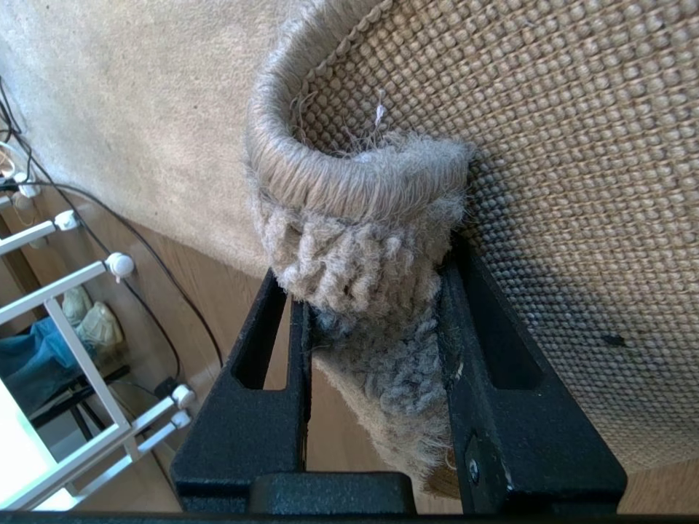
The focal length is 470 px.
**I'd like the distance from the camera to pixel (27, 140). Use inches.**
40.0 in

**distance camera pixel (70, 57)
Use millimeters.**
617 mm

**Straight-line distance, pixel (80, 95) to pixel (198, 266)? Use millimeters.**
296 mm

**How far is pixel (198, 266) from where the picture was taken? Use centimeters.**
70.4 cm

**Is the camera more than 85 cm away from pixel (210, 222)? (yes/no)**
No

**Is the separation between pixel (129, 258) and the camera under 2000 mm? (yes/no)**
Yes

